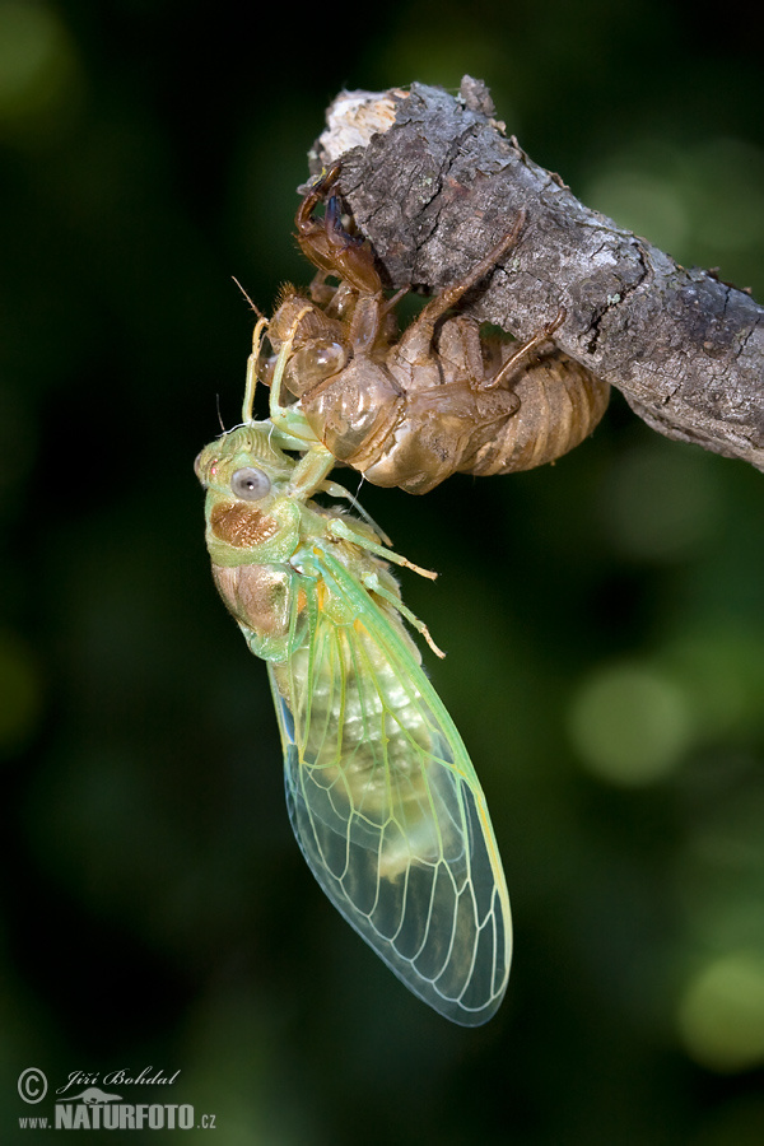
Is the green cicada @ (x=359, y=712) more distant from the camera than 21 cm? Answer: no
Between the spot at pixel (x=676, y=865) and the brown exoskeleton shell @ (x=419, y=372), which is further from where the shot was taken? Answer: The spot at pixel (x=676, y=865) is farther.
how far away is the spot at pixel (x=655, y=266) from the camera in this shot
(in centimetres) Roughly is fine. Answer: Depth: 9 cm.
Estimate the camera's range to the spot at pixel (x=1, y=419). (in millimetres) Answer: The spot at pixel (x=1, y=419) sits about 126 mm away.
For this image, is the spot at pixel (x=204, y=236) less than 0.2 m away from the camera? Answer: yes
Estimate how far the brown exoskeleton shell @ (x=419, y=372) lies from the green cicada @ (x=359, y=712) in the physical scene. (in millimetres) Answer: Roughly 29 mm in a straight line.
